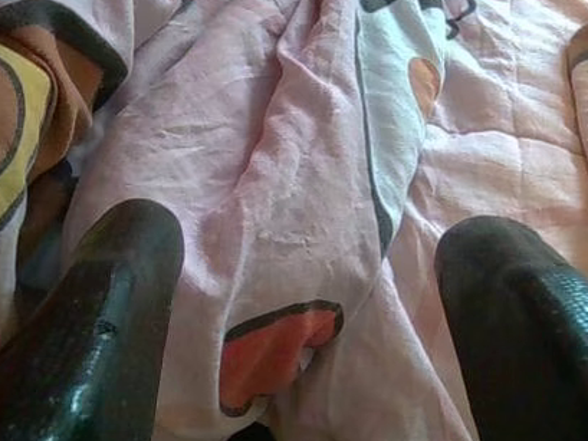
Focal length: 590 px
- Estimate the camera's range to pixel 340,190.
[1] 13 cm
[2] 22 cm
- [2]
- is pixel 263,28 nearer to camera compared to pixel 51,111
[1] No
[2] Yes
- [1]
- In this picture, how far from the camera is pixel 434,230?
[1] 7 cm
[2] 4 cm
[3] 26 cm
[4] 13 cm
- [3]
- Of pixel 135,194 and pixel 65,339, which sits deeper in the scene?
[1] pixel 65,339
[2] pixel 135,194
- [2]
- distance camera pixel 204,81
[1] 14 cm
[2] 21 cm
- [2]
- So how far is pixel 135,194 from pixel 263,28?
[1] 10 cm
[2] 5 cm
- [1]
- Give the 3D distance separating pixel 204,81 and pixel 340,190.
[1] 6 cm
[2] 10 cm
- [1]
